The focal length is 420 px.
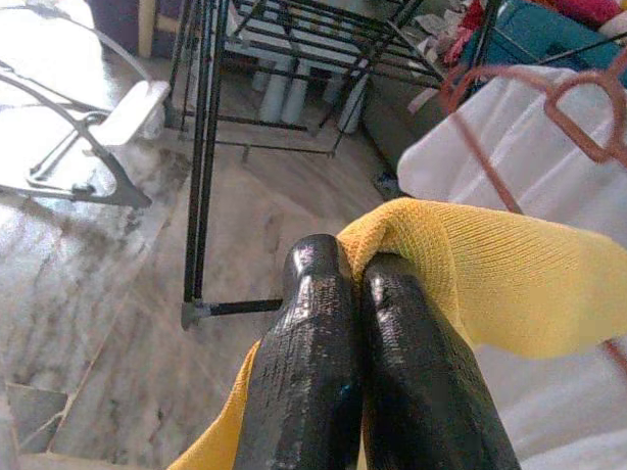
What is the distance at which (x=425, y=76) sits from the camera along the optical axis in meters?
1.050

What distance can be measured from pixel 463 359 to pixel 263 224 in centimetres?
110.3

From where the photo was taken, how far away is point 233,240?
1075mm

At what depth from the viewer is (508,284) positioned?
10.1 cm

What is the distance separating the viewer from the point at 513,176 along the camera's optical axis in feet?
1.529

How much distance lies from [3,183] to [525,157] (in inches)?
41.19

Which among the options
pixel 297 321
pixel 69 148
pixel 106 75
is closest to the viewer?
pixel 297 321

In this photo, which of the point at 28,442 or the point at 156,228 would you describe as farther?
the point at 156,228

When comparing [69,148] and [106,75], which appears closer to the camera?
[69,148]

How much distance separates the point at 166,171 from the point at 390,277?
117.7 centimetres

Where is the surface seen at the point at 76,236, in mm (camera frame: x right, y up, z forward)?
(-527, -3, 922)

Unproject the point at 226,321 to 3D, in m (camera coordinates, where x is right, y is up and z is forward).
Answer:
(-0.191, -0.189, 0.906)

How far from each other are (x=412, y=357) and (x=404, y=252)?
35 mm

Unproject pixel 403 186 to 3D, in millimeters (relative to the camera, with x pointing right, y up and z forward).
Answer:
(132, 71, 604)

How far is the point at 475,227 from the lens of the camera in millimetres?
96

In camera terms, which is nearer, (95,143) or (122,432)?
(122,432)

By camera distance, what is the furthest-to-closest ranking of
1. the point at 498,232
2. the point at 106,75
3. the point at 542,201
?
the point at 106,75
the point at 542,201
the point at 498,232

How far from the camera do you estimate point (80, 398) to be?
0.713 metres

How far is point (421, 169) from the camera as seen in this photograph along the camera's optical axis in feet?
1.879

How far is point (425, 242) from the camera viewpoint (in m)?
0.092

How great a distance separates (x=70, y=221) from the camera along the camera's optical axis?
0.944 m

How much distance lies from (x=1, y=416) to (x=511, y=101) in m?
0.870

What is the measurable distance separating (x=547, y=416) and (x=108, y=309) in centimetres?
77.7
